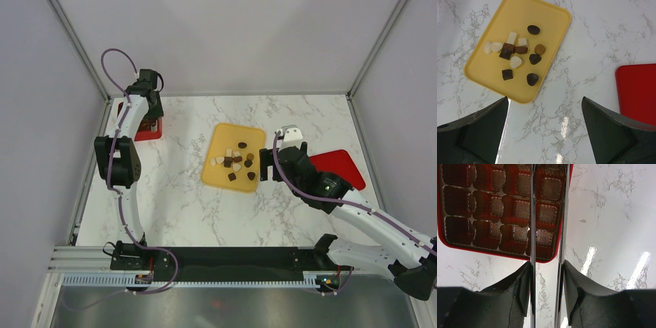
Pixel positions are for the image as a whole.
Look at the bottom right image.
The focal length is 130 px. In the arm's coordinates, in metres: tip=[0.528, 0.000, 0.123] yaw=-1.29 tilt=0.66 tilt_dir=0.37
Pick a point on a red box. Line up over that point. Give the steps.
Red box: pixel (457, 245)
Going straight down, the gripper lands at: (551, 243)
Gap right in the image ≈ -0.147 m
Gap up in the image ≈ 0.008 m
Image right, in the arm's axes = (cos(yaw), sin(yaw)) = (cos(-1.29), sin(-1.29)) = (0.277, -0.961)
Image up, in the arm's axes = (-sin(yaw), cos(yaw)) = (0.961, 0.277)
Move = gap right · image right + gap up · image up = -0.147 · (0.277, -0.961) + 0.008 · (0.961, 0.277) = (-0.033, 0.143) m
New position = tip + move = (0.528, 0.000) + (-0.033, 0.143) = (0.495, 0.143) m
Distance to move = √((-0.033)² + 0.143²) = 0.147 m
Lined up before moving (within 0.02 m)? 0.147 ≥ 0.02, so no
